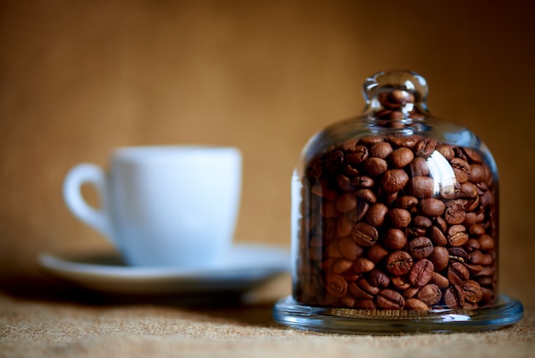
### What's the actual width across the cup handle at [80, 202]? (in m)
0.022 m

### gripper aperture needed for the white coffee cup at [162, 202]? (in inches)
2.4 in

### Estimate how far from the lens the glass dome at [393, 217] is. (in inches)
18.7 in

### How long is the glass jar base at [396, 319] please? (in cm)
9.8 cm

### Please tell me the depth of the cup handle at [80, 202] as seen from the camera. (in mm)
637 mm

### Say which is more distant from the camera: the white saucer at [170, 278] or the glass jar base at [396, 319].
the white saucer

